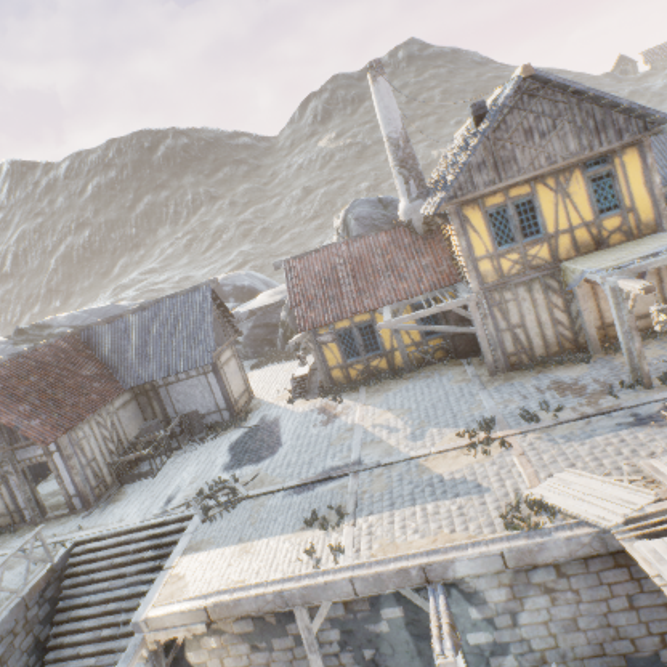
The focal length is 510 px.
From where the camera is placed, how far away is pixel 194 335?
21.6m

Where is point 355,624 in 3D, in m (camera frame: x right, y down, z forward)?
(0.37, 5.81, 10.60)

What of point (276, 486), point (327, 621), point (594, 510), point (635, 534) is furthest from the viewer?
point (276, 486)

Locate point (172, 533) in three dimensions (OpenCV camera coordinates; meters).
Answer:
(-4.80, 5.85, 14.89)

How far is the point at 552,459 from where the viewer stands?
12.2 m

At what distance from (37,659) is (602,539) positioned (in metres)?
14.2

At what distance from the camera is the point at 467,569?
9976 mm

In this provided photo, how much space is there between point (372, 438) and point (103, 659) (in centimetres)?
944

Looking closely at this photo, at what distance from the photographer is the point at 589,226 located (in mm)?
16611

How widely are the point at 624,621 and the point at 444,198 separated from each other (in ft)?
36.5

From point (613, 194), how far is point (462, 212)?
14.3 feet

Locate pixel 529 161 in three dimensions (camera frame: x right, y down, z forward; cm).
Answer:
(585, -525, 1605)

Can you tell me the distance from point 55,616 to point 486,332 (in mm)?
15846

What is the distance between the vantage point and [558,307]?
1727 centimetres

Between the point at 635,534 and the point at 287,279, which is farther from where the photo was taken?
the point at 287,279

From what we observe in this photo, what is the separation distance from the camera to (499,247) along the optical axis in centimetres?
1697

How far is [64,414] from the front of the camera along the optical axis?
18.0m

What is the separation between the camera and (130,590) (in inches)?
556

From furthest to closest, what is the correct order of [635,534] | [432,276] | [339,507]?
[432,276] → [339,507] → [635,534]

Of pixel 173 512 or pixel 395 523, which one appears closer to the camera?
pixel 395 523

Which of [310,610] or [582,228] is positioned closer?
[310,610]

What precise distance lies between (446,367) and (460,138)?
32.4 ft

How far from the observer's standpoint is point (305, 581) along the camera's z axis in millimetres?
10601
